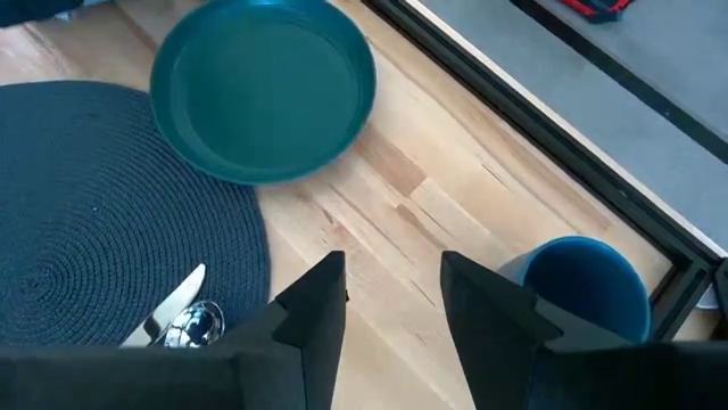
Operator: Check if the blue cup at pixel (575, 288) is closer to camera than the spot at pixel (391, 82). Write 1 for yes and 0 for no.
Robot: 1
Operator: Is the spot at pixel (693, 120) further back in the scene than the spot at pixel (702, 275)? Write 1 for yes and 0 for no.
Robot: 1
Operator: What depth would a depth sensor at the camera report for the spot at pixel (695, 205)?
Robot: around 1.250 metres
